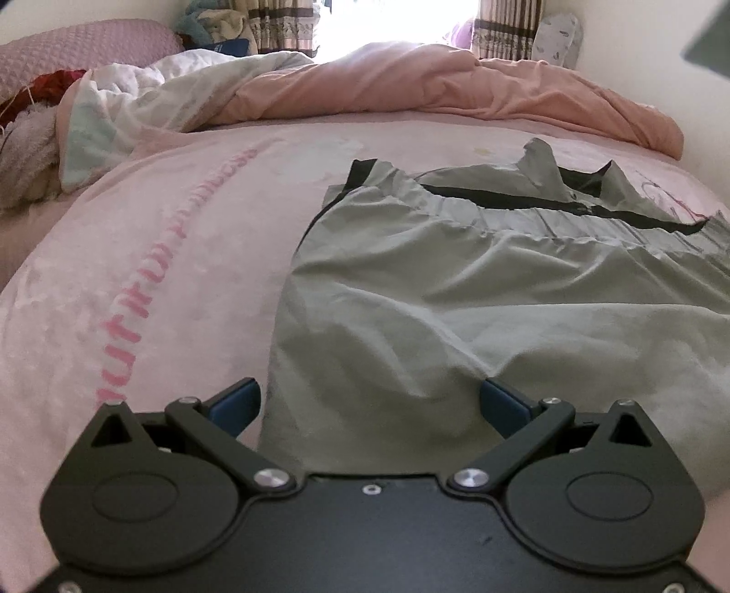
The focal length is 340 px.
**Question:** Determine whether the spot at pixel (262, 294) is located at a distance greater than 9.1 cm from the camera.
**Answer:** Yep.

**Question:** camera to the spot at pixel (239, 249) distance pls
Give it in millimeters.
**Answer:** Looks like 268 mm.

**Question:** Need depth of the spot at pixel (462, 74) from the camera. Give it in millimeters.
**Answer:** Its depth is about 644 mm.

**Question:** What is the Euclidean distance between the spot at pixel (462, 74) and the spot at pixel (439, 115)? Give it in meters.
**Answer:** I get 0.148 m.

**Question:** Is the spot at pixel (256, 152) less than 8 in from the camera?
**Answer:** Nope.

